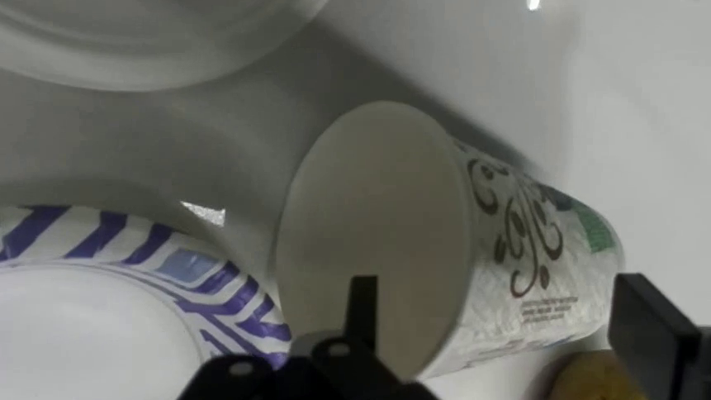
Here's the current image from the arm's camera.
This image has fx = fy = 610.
Prompt: Tell me the distance from the camera to pixel [399, 208]. Use millimeters.
Response: about 171 millimeters

Prompt: Tell me the distance from the camera to pixel [170, 254]. Use millimeters.
Response: about 167 millimeters

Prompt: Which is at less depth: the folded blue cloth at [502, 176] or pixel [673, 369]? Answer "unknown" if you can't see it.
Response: unknown

